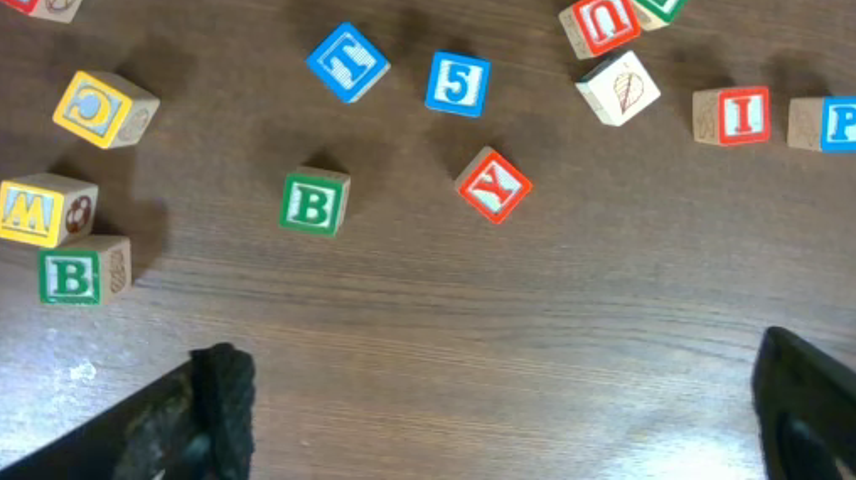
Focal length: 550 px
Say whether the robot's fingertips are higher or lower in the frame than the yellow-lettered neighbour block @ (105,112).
Lower.
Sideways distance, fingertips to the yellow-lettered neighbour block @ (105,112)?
Left: 19.2 cm.
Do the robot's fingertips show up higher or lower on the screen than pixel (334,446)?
Higher.
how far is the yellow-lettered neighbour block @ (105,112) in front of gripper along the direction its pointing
18.9 cm.
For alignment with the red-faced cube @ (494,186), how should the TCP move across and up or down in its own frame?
Right: 0.5 cm / down: 6.3 cm.
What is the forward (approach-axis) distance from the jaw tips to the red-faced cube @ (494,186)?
19.5 cm.
